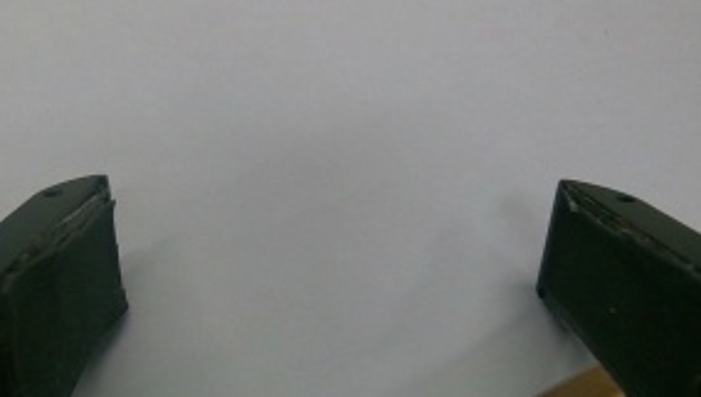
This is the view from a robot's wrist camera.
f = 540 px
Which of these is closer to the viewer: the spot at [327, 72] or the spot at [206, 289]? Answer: The spot at [206, 289]
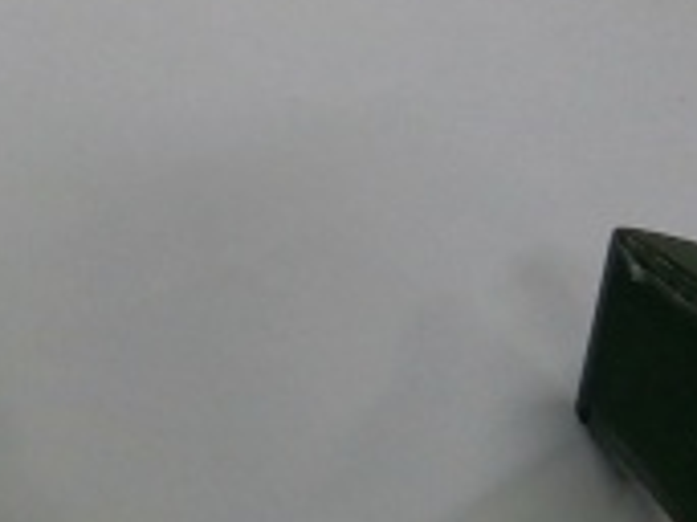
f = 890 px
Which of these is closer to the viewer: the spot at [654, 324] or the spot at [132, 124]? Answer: The spot at [654, 324]
